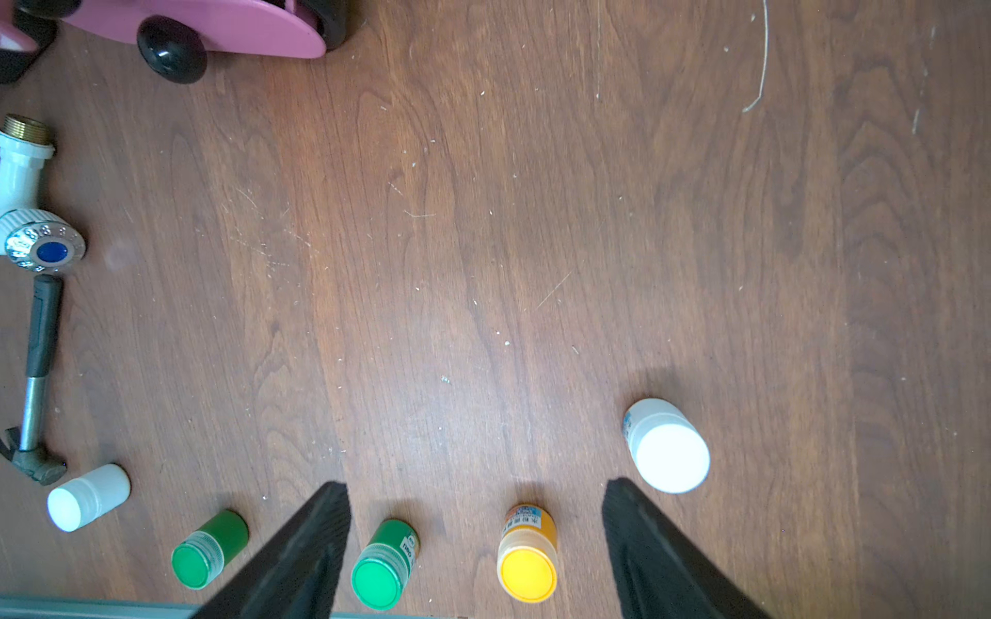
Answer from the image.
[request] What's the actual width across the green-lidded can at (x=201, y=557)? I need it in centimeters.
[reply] 3.1 cm
